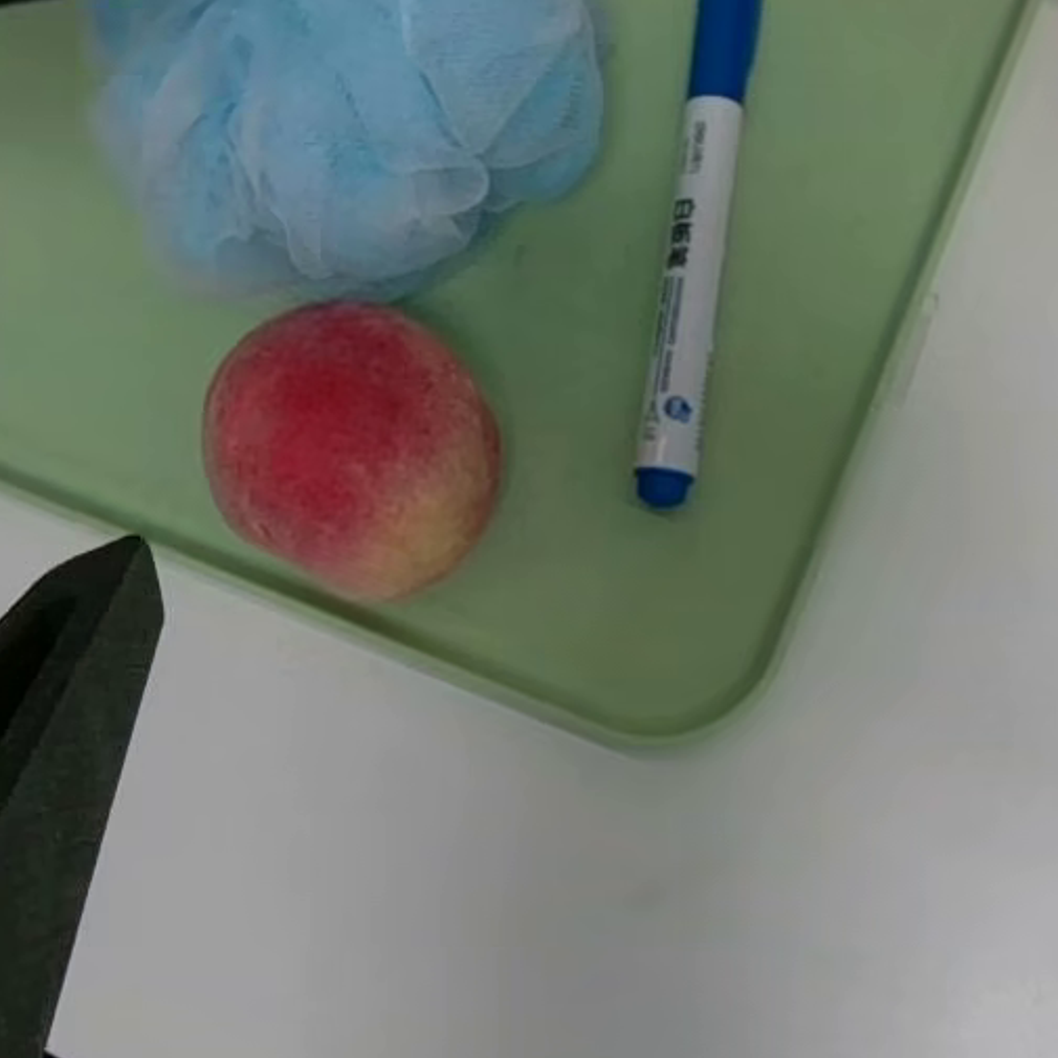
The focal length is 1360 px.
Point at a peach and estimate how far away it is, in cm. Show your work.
Position in the image: (353, 426)
Opposite edges: (220, 367), (486, 522)
Size in pixels = √((486 - 220)² + (522 - 367)²) = 308 px
True size ≈ 7.3 cm
Distance = focal length · true size / size in pixels = 1360 · 7.3 / 308 = 32.2 cm
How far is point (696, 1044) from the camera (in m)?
0.35
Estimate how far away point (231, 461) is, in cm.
31.5
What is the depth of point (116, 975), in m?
0.38
